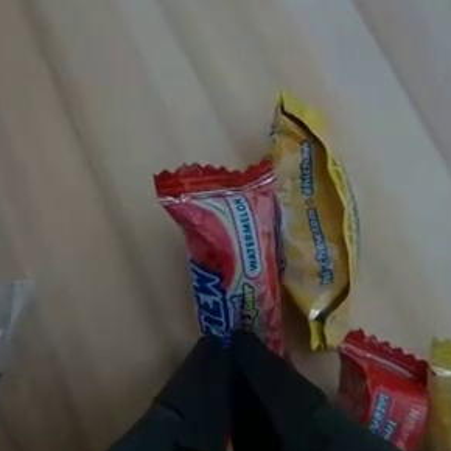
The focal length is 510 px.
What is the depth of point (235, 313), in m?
0.102
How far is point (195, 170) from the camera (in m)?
0.102
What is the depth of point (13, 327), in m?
0.103
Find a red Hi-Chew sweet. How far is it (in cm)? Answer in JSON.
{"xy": [383, 374], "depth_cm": 10.3}
